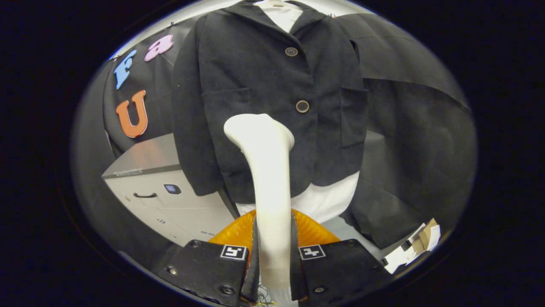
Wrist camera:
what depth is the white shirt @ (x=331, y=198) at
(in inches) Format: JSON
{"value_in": 12.4}
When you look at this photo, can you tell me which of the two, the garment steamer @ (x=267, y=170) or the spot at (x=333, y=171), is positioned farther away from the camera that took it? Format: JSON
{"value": "spot at (x=333, y=171)"}
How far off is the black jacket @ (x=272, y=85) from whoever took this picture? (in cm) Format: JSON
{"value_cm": 19.7}
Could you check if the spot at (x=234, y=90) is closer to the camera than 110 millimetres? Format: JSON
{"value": false}
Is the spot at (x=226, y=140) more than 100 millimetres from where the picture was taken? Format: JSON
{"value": true}
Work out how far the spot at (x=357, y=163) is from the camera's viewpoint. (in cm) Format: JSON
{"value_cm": 30.4}
